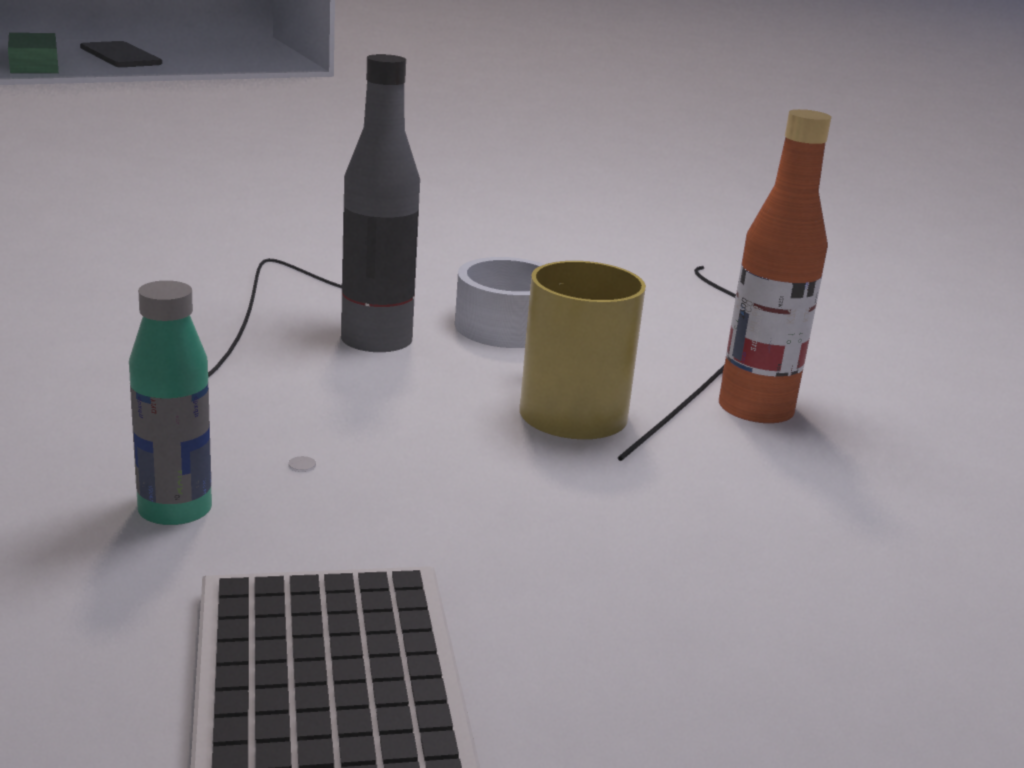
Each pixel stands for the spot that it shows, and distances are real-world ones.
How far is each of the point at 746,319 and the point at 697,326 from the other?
19.2 centimetres

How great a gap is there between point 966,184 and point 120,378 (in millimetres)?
1181

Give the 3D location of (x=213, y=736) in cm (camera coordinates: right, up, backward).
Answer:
(-13.7, -16.2, -56.3)

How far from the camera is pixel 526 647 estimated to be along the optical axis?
2.193 feet

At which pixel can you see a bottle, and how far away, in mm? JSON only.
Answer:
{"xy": [380, 218], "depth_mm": 953}

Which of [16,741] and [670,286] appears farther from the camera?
[670,286]

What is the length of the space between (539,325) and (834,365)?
1.033ft

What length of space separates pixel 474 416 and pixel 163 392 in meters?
0.267

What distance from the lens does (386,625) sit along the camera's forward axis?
2.127 feet

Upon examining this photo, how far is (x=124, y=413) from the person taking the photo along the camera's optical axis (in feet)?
2.864

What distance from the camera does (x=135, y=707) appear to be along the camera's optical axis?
60.1 centimetres

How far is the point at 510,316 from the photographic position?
1.019 metres

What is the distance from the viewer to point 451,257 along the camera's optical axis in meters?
1.221

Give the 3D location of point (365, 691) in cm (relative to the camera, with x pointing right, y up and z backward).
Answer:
(-7.2, -15.0, -60.0)

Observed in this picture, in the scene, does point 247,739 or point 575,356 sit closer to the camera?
point 247,739

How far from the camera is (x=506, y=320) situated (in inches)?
40.17

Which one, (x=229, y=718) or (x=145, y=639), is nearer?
(x=229, y=718)

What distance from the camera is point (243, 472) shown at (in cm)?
81.2
